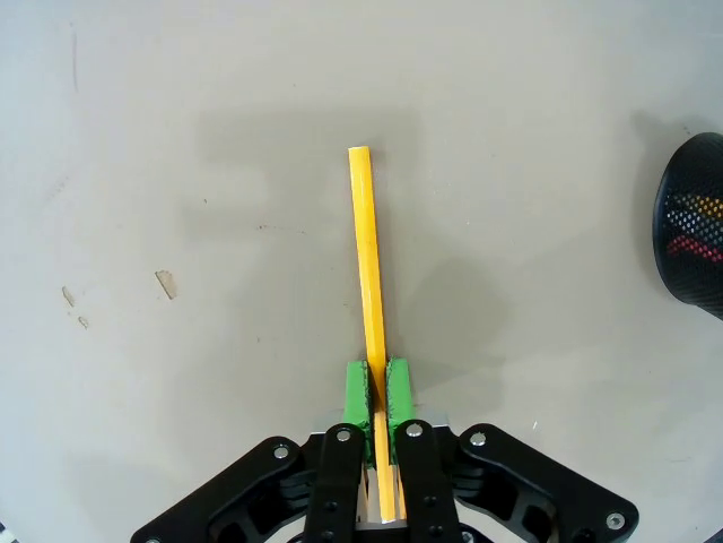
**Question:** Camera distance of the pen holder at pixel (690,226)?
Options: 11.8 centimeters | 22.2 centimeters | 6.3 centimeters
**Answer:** 11.8 centimeters

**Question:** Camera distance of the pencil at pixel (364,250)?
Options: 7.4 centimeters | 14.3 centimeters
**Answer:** 14.3 centimeters

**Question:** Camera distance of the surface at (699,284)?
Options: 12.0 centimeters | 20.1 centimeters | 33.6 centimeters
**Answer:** 12.0 centimeters

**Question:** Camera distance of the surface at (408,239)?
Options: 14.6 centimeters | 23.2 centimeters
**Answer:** 14.6 centimeters

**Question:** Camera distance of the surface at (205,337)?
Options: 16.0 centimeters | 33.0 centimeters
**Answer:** 16.0 centimeters

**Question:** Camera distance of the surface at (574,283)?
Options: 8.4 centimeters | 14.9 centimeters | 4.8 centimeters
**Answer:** 14.9 centimeters

